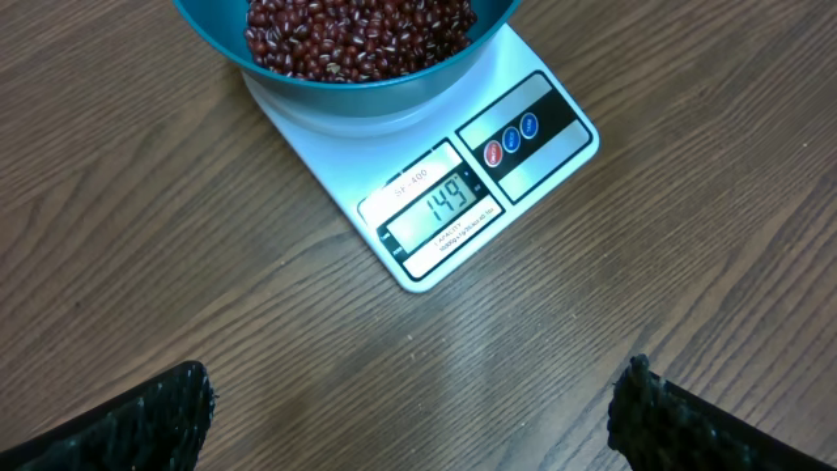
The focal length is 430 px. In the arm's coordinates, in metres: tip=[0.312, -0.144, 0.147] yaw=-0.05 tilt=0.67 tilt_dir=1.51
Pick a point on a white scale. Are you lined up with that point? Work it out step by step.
White scale: pixel (434, 172)
Spot straight below the gripper: (414, 353)
Gap right in the image ≈ 0.010 m
Gap up in the image ≈ 0.103 m
Image right, in the arm's axes = (cos(yaw), sin(yaw)) = (cos(-0.05), sin(-0.05)) = (0.999, -0.050)
Image up, in the arm's axes = (-sin(yaw), cos(yaw)) = (0.050, 0.999)
Move = gap right · image right + gap up · image up = 0.010 · (0.999, -0.050) + 0.103 · (0.050, 0.999) = (0.015, 0.102) m
Target = tip + move = (0.312, -0.144) + (0.015, 0.102) = (0.327, -0.042) m
Length of the move = √(0.015² + 0.102²) = 0.103 m
Lined up (within 0.02 m)? 0.103 ≥ 0.02, so no
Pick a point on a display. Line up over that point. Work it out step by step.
Display: pixel (434, 209)
Spot straight below the gripper: (414, 353)
Gap right in the image ≈ 0.010 m
Gap up in the image ≈ 0.081 m
Image right, in the arm's axes = (cos(yaw), sin(yaw)) = (cos(-0.05), sin(-0.05)) = (0.999, -0.050)
Image up, in the arm's axes = (-sin(yaw), cos(yaw)) = (0.050, 0.999)
Move = gap right · image right + gap up · image up = 0.010 · (0.999, -0.050) + 0.081 · (0.050, 0.999) = (0.014, 0.080) m
Target = tip + move = (0.312, -0.144) + (0.014, 0.080) = (0.326, -0.064) m
Length of the move = √(0.014² + 0.080²) = 0.081 m
Lined up to begin with (within 0.02 m)? 0.081 ≥ 0.02, so no
